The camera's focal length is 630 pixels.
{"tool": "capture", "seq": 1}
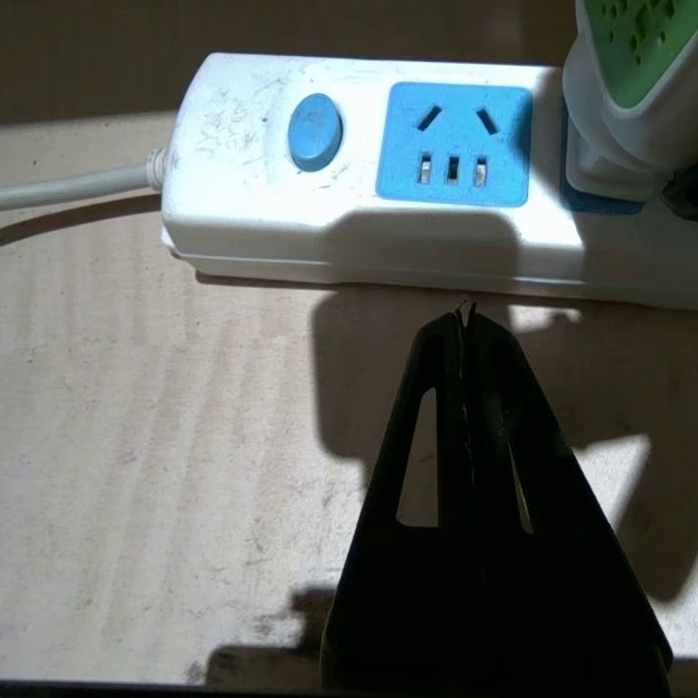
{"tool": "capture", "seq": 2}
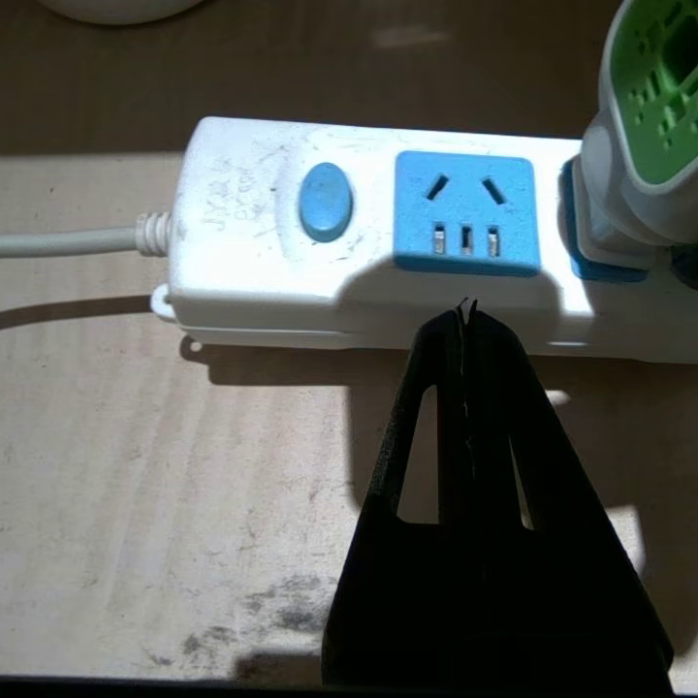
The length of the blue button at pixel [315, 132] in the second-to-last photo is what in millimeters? 18
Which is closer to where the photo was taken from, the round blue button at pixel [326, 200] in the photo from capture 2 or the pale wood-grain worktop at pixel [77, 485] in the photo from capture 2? round blue button
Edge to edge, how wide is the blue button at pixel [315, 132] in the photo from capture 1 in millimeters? 13
